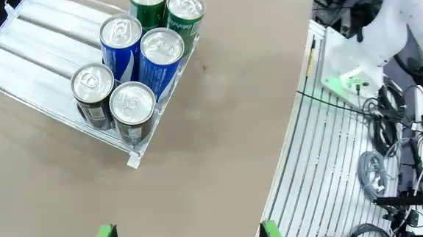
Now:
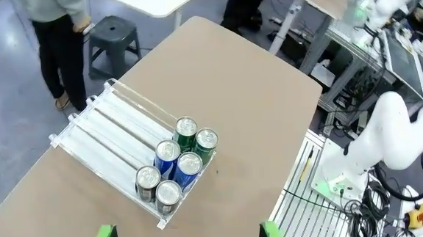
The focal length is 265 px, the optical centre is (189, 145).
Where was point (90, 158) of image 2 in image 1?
[16, 83]
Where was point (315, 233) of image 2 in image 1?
[335, 141]
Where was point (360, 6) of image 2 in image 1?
out of view
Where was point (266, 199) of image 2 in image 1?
[279, 99]
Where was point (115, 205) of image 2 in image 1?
[60, 143]
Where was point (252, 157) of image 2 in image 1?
[250, 43]
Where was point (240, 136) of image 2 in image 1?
[228, 18]
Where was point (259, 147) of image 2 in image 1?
[256, 30]
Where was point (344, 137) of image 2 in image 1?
hidden
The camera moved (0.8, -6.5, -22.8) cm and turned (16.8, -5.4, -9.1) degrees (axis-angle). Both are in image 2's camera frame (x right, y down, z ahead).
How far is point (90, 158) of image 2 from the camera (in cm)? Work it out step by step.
Same point in image 1: (16, 83)
Lens distortion: too large to triangulate
Depth ≈ 65.8 cm
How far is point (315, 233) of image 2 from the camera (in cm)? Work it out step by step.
Same point in image 1: (335, 141)
Lens distortion: too large to triangulate
Depth ≈ 81.2 cm
